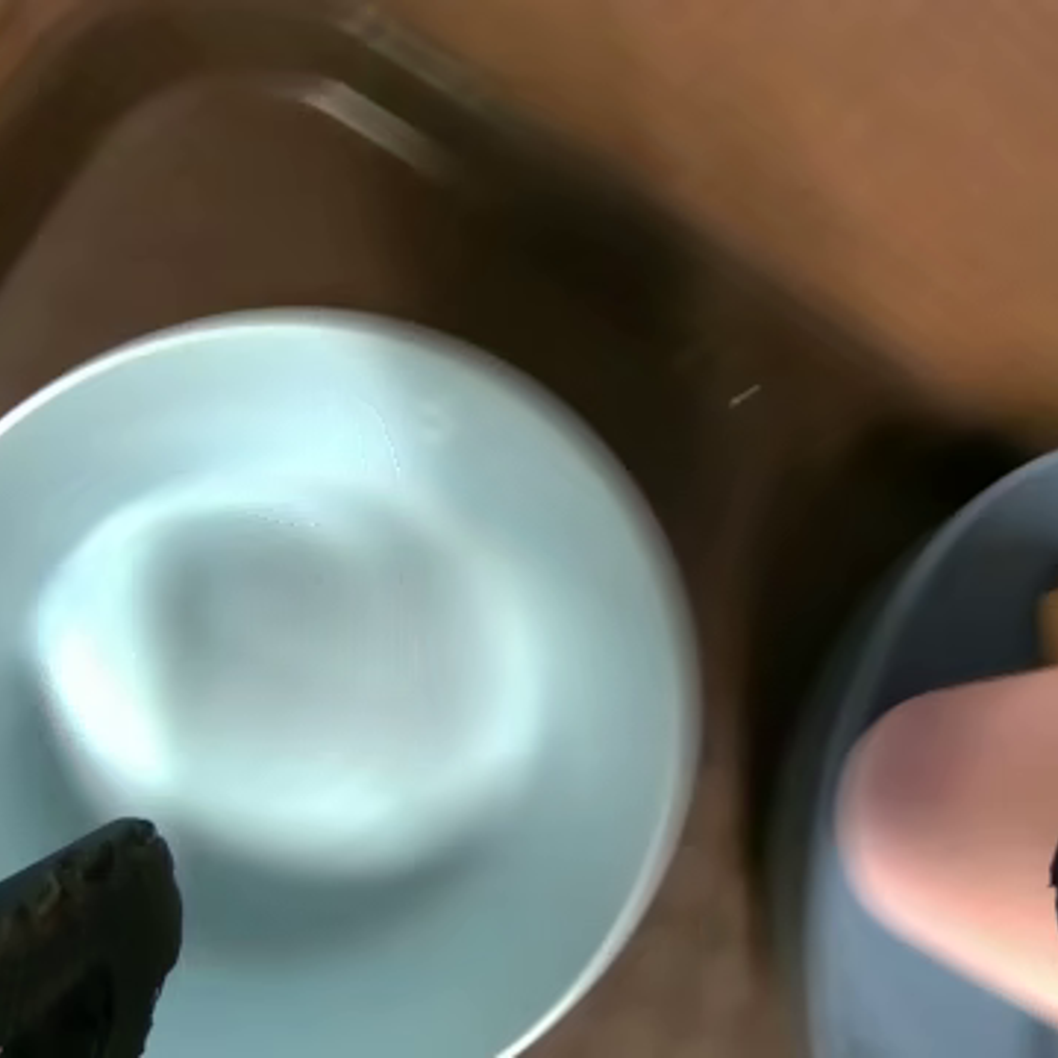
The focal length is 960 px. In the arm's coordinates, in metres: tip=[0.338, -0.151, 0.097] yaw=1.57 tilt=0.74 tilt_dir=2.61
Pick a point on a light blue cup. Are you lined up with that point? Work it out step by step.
Light blue cup: pixel (271, 612)
Going straight down, the gripper lands at: (389, 783)
Error right in the image ~ -0.023 m
Error up in the image ~ 0.031 m
Image right, in the arm's axes = (cos(yaw), sin(yaw)) = (cos(1.57), sin(1.57)) = (0.001, 1.000)
Image up, in the arm's axes = (-sin(yaw), cos(yaw)) = (-1.000, 0.001)
Move = error right * image right + error up * image up = -0.023 * (0.001, 1.000) + 0.031 * (-1.000, 0.001) = (-0.031, -0.023) m
New position = tip + move = (0.338, -0.151) + (-0.031, -0.023) = (0.307, -0.174) m
Distance to move = sqrt((-0.031)**2 + (-0.023)**2) = 0.039 m
Lined up (within 0.02 m)? 0.039 >= 0.02, so no
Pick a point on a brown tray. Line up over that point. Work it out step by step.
Brown tray: pixel (239, 160)
Going straight down, the gripper lands at: (389, 783)
Error right in the image ~ -0.035 m
Error up in the image ~ 0.123 m
Image right, in the arm's axes = (cos(yaw), sin(yaw)) = (cos(1.57), sin(1.57)) = (0.001, 1.000)
Image up, in the arm's axes = (-sin(yaw), cos(yaw)) = (-1.000, 0.001)
Move = error right * image right + error up * image up = -0.035 * (0.001, 1.000) + 0.123 * (-1.000, 0.001) = (-0.123, -0.035) m
New position = tip + move = (0.338, -0.151) + (-0.123, -0.035) = (0.215, -0.186) m
Distance to move = sqrt((-0.123)**2 + (-0.035)**2) = 0.128 m
Lined up already (within 0.02 m)? 0.128 >= 0.02, so no
